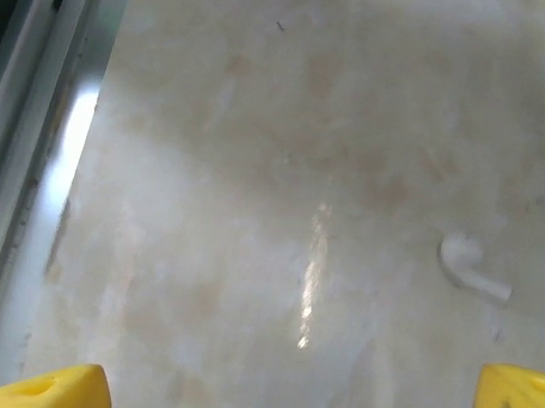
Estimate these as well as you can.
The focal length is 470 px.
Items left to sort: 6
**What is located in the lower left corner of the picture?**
It is a yellow gripper finger.

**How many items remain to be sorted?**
6 items remain.

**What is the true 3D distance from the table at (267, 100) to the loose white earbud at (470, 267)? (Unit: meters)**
0.110

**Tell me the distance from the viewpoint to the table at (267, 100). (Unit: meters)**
0.210

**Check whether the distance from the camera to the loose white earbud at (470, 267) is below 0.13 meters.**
no

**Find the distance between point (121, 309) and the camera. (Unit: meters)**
0.180

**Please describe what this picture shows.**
The picture shows a glossy, mottled beige surface with a metal frame along its left side, a small white curved object resting on it, and yellow gripper fingers at the bottom corners.

